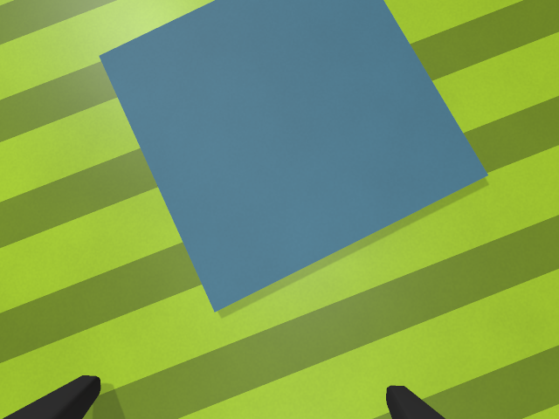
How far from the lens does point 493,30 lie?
4.23 inches

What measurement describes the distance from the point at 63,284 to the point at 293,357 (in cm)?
6.9

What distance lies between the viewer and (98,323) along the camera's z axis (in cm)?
10.1

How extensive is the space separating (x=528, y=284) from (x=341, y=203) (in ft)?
0.182

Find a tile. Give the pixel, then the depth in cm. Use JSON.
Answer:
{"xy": [286, 132], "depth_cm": 10.3}

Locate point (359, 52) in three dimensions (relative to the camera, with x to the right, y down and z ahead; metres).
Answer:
(0.024, -0.046, 0.105)

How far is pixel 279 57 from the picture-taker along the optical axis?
10.6 cm

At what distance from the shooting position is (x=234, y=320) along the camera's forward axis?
0.099m

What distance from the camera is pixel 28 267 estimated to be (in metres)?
0.104

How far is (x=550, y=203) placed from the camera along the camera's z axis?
100 millimetres

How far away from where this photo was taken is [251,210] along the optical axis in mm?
100

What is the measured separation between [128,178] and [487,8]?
0.120m

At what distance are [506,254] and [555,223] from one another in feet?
0.054

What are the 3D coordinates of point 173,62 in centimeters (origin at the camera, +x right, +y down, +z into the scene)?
(-3.2, -4.4, 10.7)

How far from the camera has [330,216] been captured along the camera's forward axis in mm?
99
